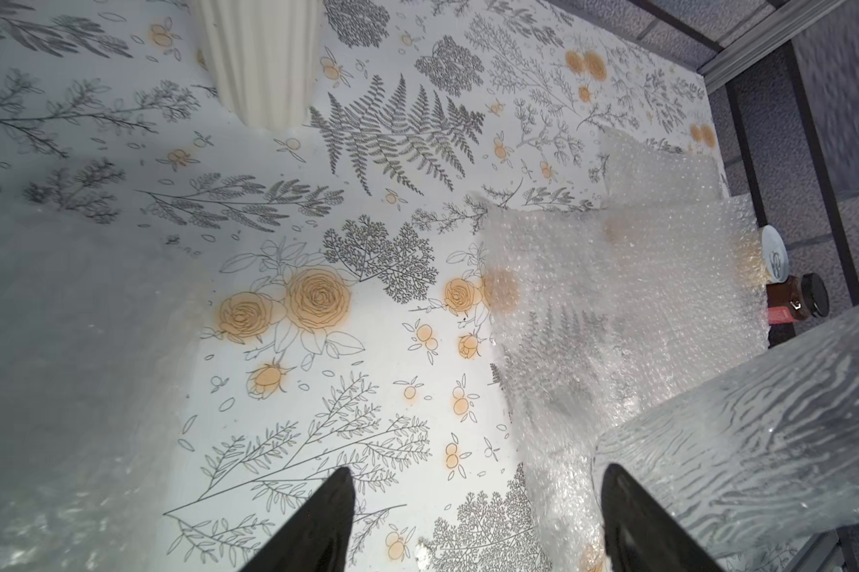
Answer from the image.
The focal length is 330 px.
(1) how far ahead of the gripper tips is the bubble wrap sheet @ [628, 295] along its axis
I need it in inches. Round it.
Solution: 10 in
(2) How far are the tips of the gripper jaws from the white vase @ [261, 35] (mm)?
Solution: 202 mm
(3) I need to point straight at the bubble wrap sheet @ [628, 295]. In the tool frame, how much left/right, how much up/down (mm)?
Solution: 171 mm to the right and 80 mm down
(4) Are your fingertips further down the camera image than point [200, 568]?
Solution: no
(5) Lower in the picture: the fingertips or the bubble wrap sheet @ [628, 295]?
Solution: the fingertips
